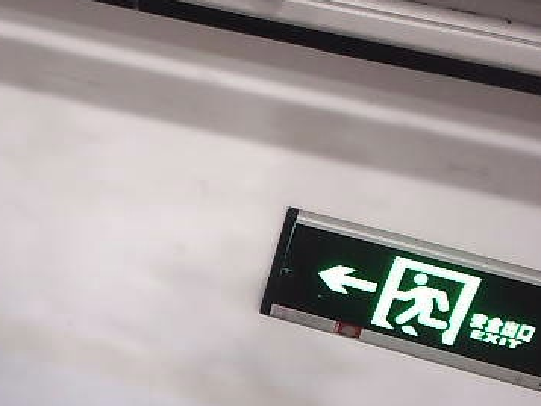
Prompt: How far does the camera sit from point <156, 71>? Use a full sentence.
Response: As far as I can tell, point <156, 71> is 801mm from the camera.

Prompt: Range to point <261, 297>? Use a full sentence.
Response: As far as I can tell, point <261, 297> is 925mm from the camera.

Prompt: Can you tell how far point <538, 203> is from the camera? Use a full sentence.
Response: Seen from the camera, point <538, 203> lies at a depth of 838mm.

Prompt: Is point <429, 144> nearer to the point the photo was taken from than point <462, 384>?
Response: Yes

